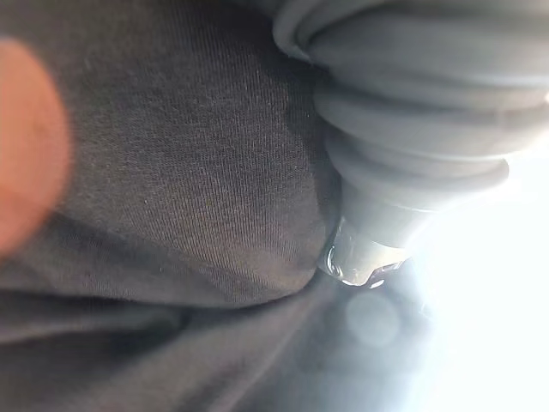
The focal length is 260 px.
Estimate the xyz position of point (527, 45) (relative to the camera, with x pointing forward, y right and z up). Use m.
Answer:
(0.085, 0.082, 0.056)

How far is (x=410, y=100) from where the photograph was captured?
0.358 ft

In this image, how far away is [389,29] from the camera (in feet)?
0.307

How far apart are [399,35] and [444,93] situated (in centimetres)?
2.9

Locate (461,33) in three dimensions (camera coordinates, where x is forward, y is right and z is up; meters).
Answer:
(0.087, 0.060, 0.061)

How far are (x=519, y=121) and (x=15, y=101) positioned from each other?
208 millimetres

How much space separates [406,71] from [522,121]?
0.178 ft

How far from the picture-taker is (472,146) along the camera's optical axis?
0.112 m

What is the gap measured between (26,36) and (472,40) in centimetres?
16.8

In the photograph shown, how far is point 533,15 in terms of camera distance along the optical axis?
81mm

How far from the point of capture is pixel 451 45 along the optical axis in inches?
3.54

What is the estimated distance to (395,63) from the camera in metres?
0.100

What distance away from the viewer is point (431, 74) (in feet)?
0.321

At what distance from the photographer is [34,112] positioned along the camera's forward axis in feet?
0.359

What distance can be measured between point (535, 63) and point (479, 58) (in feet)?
0.064

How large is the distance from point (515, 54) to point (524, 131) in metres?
0.036

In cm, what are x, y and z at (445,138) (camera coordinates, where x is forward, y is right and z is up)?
(11.2, 7.0, 3.2)

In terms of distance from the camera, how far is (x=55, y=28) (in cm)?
10.2
